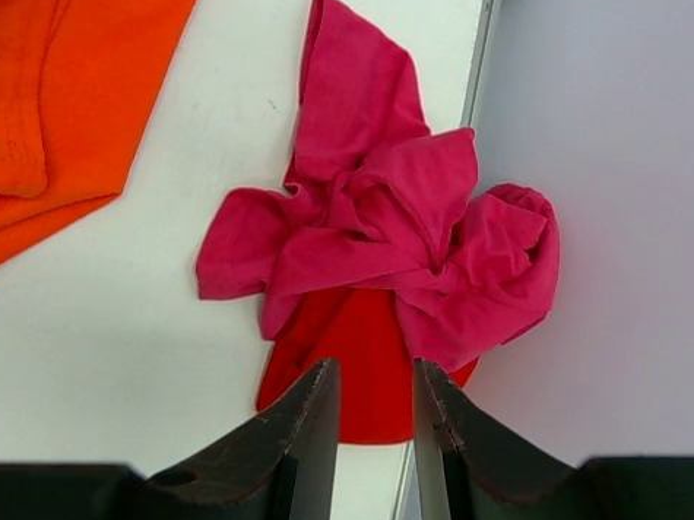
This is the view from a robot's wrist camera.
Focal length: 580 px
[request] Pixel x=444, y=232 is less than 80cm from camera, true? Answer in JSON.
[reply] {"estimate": true}
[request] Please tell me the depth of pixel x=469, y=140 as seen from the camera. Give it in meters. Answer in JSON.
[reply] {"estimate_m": 0.38}
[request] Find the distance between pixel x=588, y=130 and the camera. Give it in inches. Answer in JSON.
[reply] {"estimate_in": 19}
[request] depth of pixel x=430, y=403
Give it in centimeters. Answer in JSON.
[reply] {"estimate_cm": 11}
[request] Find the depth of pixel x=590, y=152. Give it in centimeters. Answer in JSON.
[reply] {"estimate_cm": 47}
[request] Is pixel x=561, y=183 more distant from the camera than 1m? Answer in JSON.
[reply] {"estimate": false}
